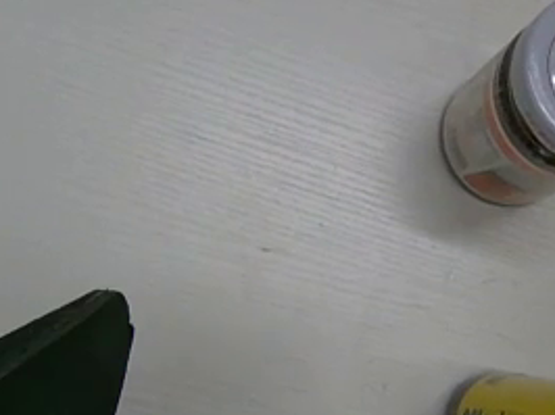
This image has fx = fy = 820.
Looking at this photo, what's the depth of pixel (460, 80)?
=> 365 millimeters
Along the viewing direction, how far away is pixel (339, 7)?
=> 365 millimeters
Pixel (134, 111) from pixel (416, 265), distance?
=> 134 millimeters
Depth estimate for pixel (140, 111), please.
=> 347 millimeters
